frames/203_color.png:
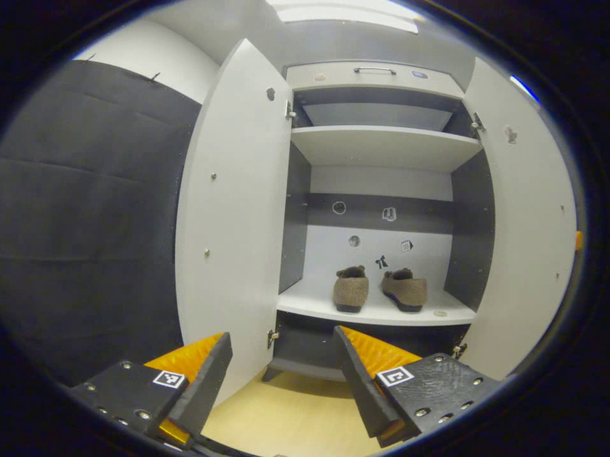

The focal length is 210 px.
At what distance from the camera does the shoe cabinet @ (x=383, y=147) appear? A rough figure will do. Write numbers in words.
Twenty inches.
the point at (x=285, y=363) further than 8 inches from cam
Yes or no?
Yes.
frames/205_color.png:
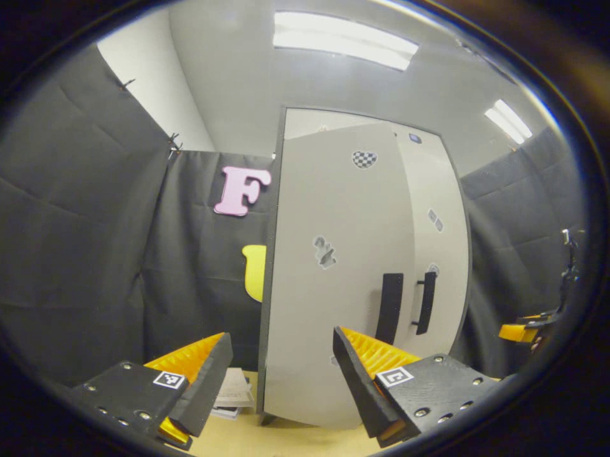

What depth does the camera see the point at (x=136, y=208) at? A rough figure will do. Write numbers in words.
Twenty-nine inches.
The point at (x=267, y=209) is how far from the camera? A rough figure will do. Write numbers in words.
Forty-four inches.
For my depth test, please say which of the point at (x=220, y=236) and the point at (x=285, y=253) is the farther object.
The point at (x=220, y=236).
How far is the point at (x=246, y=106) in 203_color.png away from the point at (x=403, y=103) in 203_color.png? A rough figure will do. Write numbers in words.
Seventeen inches.
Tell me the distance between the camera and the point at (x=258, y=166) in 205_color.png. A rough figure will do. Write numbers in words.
Forty-eight inches.
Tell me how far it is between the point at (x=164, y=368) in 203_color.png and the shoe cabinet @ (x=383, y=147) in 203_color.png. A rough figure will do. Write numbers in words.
Twenty-five inches.
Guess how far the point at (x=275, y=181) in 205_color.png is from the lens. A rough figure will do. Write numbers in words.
Nineteen inches.
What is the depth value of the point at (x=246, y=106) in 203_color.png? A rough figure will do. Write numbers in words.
Ten inches.
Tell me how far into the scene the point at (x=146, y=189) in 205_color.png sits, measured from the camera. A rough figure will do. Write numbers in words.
Thirty-two inches.
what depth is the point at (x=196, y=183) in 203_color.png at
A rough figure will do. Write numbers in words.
Eight inches.
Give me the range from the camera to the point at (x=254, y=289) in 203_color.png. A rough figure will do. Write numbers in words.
Thirteen inches.
